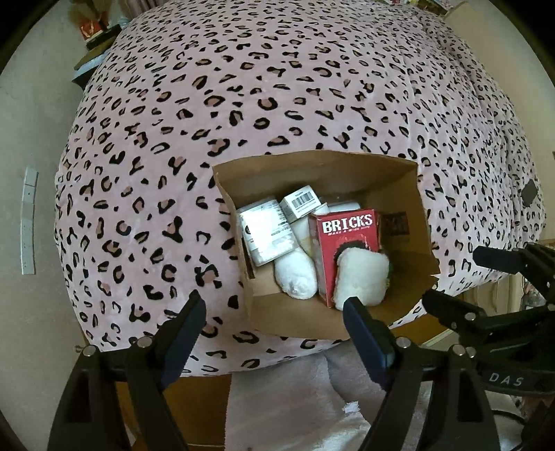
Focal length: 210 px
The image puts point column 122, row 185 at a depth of 26.1 cm.
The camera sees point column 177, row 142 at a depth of 27.7 cm.
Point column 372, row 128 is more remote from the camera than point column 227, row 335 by 5.2 cm.
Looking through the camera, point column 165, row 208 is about 26.7 cm away.
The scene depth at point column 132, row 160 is 26.6 cm.
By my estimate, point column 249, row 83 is 29.7 cm from the camera.
